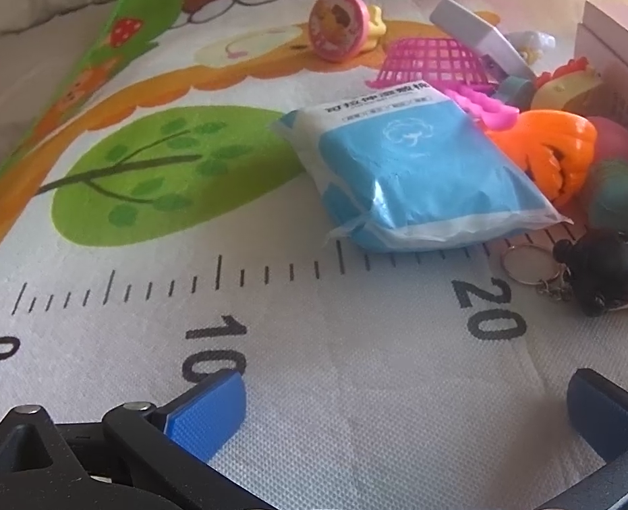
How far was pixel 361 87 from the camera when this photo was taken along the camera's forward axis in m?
0.32

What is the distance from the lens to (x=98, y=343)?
0.594 feet

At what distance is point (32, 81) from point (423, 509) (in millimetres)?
822

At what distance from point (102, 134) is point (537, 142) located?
279 mm

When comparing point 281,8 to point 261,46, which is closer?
point 261,46

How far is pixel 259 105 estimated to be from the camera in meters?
0.32

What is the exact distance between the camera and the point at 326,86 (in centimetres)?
32.9

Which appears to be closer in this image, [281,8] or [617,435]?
[617,435]

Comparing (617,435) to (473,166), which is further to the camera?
(473,166)

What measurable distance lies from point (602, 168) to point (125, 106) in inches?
12.74

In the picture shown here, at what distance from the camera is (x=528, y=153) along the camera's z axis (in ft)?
0.59

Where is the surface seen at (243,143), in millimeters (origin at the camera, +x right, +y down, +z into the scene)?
(-41, -63, 283)

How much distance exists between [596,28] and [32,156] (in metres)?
0.42

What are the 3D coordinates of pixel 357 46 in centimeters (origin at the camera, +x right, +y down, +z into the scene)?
(2.8, -15.3, 34.9)

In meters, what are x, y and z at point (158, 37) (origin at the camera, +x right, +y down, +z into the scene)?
(-0.221, -0.290, 0.621)

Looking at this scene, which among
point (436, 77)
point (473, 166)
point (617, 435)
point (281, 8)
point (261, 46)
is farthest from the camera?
point (281, 8)

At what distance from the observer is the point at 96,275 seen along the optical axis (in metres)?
0.21

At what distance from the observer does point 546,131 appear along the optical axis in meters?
0.17

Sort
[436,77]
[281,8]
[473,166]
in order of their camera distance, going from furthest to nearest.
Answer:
[281,8], [436,77], [473,166]

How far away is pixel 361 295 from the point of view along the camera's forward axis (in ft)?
0.61

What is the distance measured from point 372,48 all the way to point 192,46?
19.5 centimetres

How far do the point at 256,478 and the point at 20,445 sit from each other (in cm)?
7.3

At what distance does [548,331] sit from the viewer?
16.3 cm
